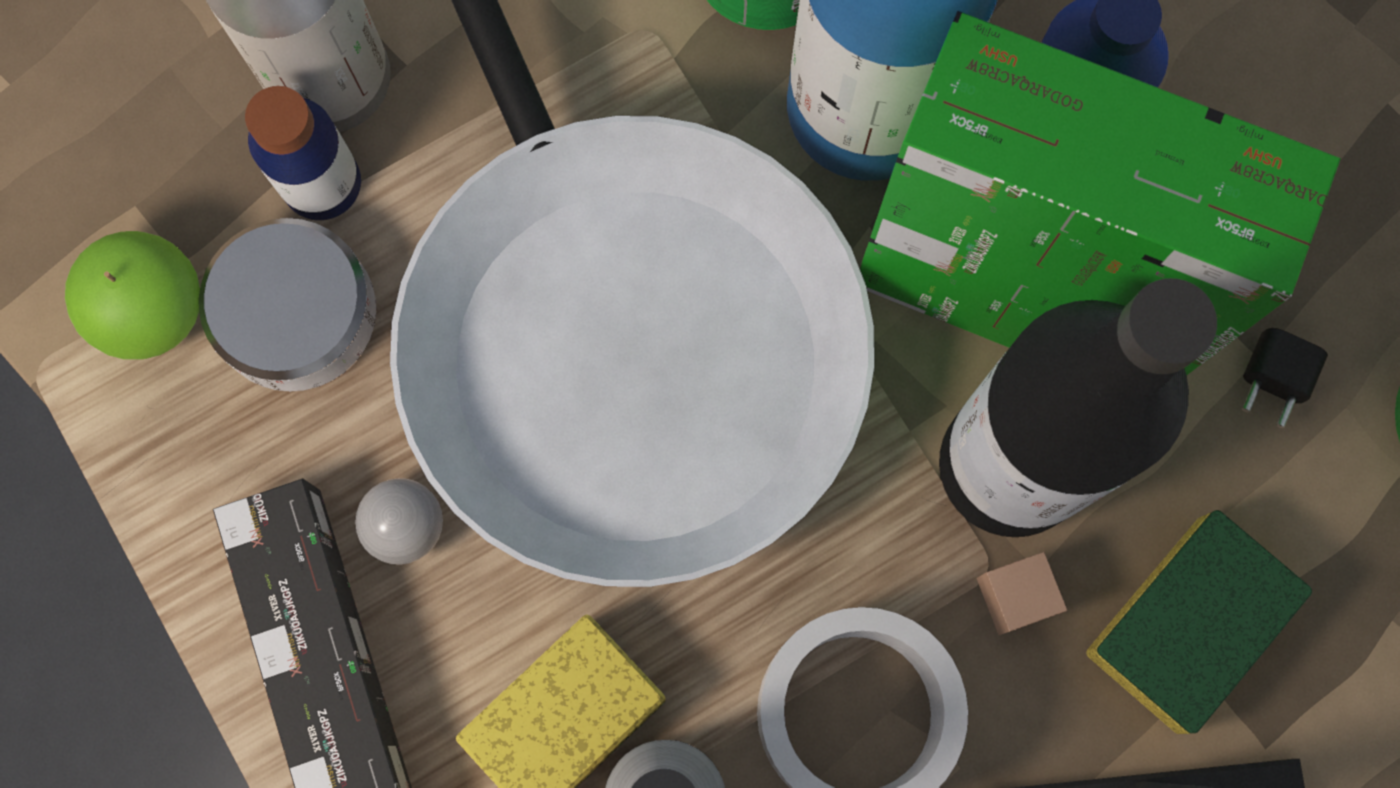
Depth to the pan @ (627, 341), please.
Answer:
88.1 cm
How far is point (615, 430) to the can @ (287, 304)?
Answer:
17.7 cm
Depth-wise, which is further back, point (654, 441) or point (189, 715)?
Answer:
point (189, 715)
